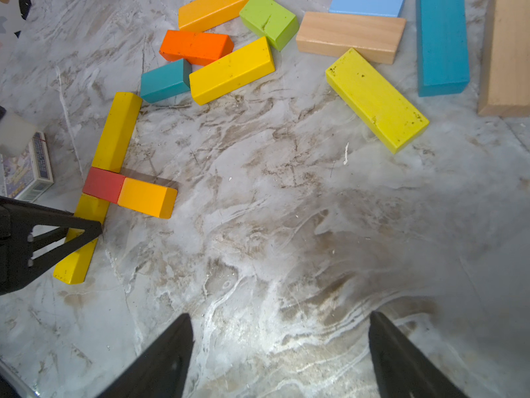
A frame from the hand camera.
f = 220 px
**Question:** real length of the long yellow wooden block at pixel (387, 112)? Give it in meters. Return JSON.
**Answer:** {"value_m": 0.089}

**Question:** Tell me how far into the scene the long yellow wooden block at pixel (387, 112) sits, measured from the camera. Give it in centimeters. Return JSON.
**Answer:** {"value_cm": 17.2}

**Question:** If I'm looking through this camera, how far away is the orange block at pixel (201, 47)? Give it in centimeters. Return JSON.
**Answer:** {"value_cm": 24.3}

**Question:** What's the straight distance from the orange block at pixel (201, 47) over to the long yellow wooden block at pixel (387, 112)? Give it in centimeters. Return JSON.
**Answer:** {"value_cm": 20.4}

